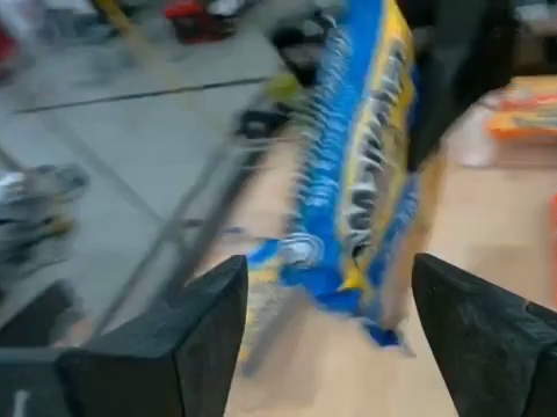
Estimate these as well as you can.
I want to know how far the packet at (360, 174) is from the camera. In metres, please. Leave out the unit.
0.14
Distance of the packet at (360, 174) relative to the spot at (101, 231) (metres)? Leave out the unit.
2.28
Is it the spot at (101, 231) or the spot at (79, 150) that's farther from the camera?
spot at (79, 150)
